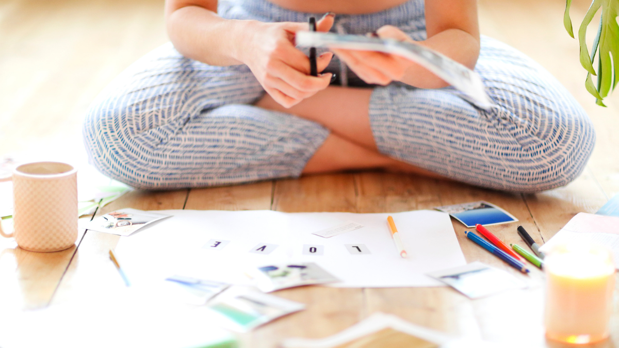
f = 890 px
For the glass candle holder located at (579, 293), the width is 0.063 m.
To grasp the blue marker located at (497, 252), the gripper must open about 0.009 m.
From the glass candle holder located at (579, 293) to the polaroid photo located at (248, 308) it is 0.332 m.
